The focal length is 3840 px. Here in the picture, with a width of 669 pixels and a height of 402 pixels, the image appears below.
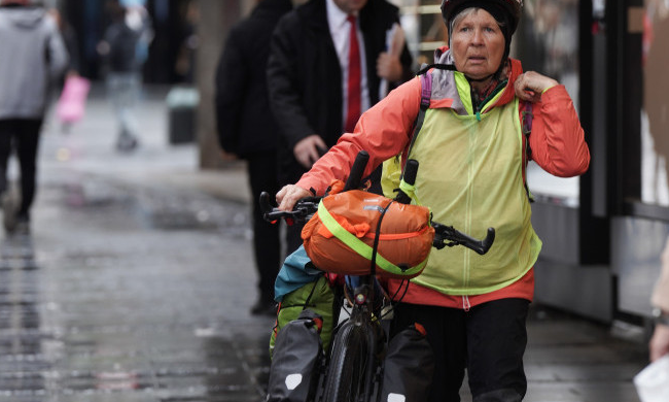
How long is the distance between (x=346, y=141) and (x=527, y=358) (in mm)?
8394

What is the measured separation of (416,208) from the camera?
10.1 meters

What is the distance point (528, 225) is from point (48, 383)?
273 inches

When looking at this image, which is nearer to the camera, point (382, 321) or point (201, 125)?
point (382, 321)

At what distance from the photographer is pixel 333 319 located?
1121 centimetres

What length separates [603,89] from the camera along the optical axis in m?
20.4

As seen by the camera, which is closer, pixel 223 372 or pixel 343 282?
pixel 343 282

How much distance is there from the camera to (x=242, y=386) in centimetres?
1753

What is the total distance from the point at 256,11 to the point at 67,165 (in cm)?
2867

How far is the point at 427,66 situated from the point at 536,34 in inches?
444

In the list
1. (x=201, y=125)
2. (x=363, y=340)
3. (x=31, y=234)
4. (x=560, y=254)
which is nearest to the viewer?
(x=363, y=340)

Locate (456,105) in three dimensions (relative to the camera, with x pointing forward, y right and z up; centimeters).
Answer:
(1084, 34, 27)

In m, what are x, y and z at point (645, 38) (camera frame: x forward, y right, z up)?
(20.08, 1.63, 0.85)

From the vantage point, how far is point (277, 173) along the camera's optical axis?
21.3m

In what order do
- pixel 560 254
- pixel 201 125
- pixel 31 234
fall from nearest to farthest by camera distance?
1. pixel 560 254
2. pixel 31 234
3. pixel 201 125

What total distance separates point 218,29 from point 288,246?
93.2ft

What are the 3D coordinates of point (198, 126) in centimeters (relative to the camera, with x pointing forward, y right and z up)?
(4764, -169, 93)

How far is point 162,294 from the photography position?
24.1 m

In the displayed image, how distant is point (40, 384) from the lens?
17689 millimetres

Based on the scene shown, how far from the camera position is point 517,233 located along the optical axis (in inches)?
429

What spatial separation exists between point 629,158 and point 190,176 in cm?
2537

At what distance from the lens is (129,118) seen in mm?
56703

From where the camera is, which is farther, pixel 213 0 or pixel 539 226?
pixel 213 0
